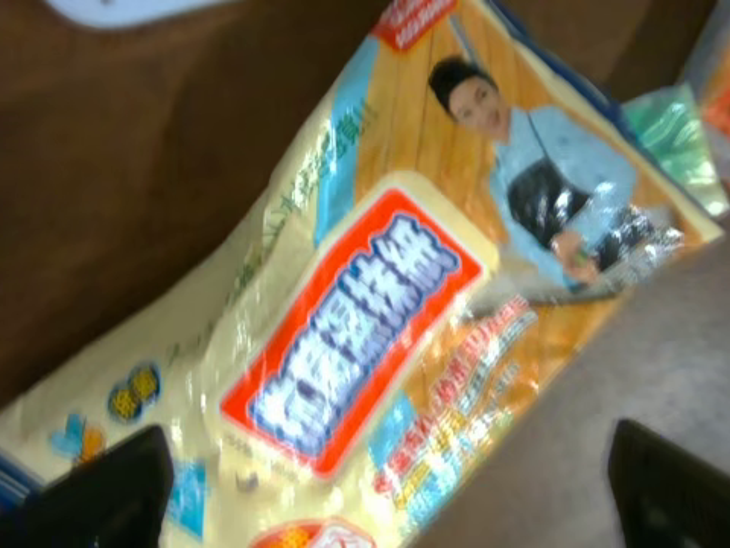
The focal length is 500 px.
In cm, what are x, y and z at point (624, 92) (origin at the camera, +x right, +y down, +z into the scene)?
(10.8, -7.5, 19.8)

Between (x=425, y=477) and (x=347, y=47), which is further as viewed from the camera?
(x=347, y=47)

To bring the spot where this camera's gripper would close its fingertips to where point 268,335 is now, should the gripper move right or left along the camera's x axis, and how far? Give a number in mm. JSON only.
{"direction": "left", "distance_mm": 32}

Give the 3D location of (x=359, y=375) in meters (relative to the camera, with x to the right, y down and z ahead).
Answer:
(-0.001, 0.031, 0.153)

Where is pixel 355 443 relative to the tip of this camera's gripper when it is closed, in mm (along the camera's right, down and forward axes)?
(-8, 18, 58)

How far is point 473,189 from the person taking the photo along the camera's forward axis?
0.472ft

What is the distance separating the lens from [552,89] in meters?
0.142

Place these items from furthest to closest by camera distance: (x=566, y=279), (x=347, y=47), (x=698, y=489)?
(x=347, y=47)
(x=566, y=279)
(x=698, y=489)

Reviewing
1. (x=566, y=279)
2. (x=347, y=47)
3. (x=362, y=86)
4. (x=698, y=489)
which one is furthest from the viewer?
(x=347, y=47)

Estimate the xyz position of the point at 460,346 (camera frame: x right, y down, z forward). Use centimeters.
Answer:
(3.1, 2.4, 16.1)

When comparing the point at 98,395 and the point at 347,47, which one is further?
the point at 347,47

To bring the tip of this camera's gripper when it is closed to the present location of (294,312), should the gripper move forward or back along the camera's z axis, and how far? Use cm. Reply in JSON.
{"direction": "forward", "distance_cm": 4.8}

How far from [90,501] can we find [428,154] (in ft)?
0.362

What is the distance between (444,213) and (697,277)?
0.135m

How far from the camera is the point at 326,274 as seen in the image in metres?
0.145

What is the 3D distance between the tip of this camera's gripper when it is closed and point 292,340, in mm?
57

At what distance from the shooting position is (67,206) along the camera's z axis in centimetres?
17.3

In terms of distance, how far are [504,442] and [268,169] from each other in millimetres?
140

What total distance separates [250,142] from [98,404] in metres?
0.098

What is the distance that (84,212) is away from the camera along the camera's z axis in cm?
17.3

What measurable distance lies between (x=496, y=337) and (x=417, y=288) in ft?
0.111

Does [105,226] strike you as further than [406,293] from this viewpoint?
Yes

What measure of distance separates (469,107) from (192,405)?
4.43 inches

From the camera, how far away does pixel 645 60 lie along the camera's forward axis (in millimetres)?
198

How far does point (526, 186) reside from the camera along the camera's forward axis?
0.145 m

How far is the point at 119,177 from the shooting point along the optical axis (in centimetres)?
17.4

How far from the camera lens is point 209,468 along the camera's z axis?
14.1 centimetres
